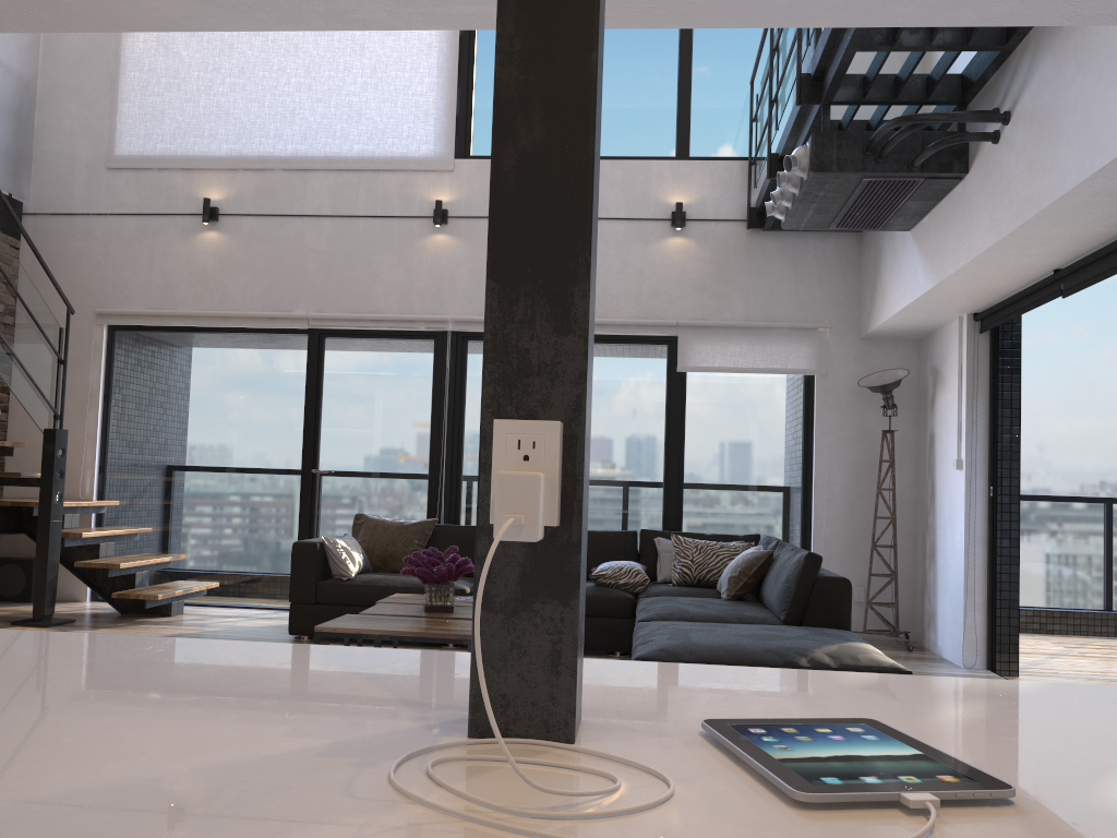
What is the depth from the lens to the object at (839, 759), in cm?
85.3
